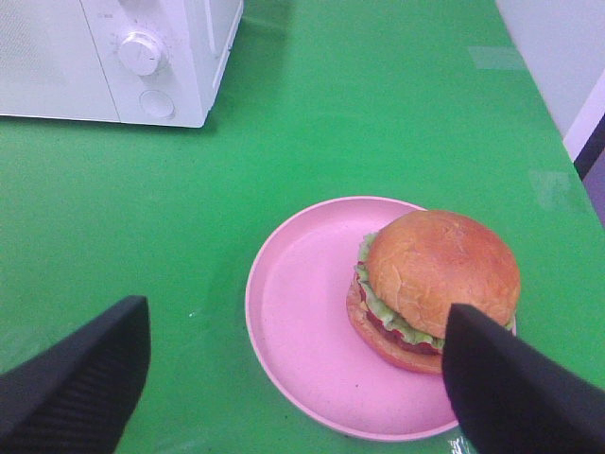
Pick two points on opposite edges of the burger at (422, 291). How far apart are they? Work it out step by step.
Real size ~ 12.7 cm
Edges: (358, 332), (502, 241)
Size in pixels = sqrt((502 - 358)**2 + (332 - 241)**2) = 170 px
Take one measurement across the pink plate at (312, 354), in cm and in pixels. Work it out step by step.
Real size ~ 20.5 cm
Edges: (324, 201), (362, 437)
Size in pixels = sqrt((362 - 324)**2 + (437 - 201)**2) = 239 px
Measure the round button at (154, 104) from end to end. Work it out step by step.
Real size ~ 3.5 cm
Edges: (140, 104), (173, 104)
Size in pixels = 173 - 140 = 33 px
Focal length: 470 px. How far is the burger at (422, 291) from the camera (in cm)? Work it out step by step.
Depth = focal length * real size / size in pixels = 470 * 12.7 / 170 = 35.1 cm
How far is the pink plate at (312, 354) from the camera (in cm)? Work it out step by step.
Depth = focal length * real size / size in pixels = 470 * 20.5 / 239 = 40.3 cm
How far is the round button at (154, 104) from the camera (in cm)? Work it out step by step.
Depth = focal length * real size / size in pixels = 470 * 3.5 / 33 = 49.8 cm
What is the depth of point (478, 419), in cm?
10.1
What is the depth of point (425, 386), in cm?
35.6
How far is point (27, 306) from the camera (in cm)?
39.2
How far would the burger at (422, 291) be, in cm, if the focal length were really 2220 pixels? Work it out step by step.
Depth = focal length * real size / size in pixels = 2220 * 12.7 / 170 = 165.8 cm
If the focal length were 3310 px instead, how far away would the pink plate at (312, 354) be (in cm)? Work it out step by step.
Depth = focal length * real size / size in pixels = 3310 * 20.5 / 239 = 283.9 cm
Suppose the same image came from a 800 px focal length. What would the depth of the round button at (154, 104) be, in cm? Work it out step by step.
Depth = focal length * real size / size in pixels = 800 * 3.5 / 33 = 84.8 cm
